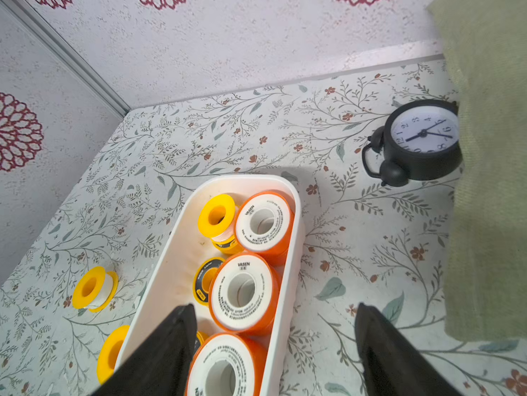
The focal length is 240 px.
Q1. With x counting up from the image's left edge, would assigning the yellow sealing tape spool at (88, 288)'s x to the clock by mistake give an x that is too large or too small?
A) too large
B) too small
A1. B

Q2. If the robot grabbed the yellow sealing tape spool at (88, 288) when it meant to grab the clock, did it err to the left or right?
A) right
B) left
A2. B

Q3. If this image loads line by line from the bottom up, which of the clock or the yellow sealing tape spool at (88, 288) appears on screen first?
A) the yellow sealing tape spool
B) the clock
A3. A

